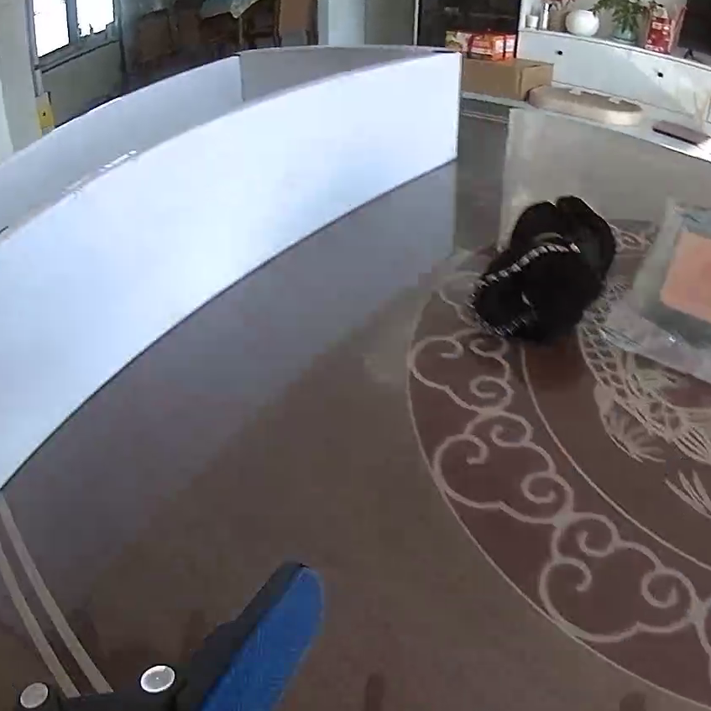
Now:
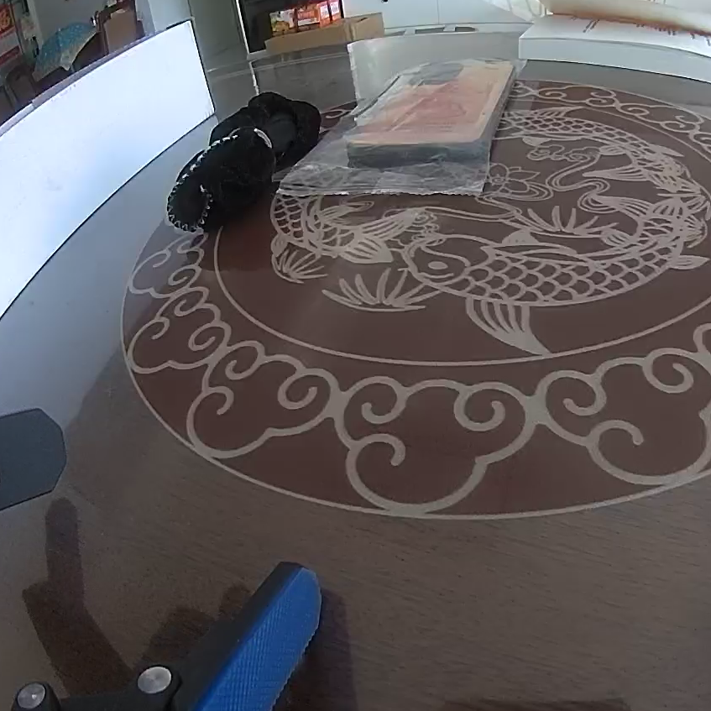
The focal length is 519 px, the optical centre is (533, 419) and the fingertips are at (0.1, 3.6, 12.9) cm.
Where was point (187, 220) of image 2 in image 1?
[489, 320]
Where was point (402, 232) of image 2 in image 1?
out of view
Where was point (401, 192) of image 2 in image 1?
out of view
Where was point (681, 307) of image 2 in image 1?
out of view
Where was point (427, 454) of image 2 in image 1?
out of view
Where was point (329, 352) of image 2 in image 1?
[682, 554]
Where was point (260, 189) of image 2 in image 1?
[563, 310]
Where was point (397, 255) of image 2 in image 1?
out of view
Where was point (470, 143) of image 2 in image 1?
out of view
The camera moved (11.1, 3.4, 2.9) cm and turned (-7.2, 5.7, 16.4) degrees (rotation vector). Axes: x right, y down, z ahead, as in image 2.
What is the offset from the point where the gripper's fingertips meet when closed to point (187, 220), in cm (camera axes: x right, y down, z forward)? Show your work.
Match in image 1: (489, 320)
Lens distortion: too large to triangulate
Depth by eye ≈ 20.1 cm
Right of the camera ≈ -17.2 cm
Down from the camera ≈ -9.9 cm
From the fingertips = (right, down, depth) − fingertips = (-17.2, -9.9, 20.1) − (0.1, 3.6, 12.9) = (-17.3, -13.5, 7.2) cm
Between the fingers? no
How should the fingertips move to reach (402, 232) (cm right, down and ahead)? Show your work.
Match in image 1: out of view, so can't triangulate
Depth by eye ≈ 19.8 cm
Right of the camera ≈ -5.4 cm
Down from the camera ≈ -7.7 cm
From the fingertips = (right, down, depth) − fingertips = (-5.4, -7.7, 19.8) − (0.1, 3.6, 12.9) = (-5.5, -11.3, 6.9) cm
Between the fingers? no
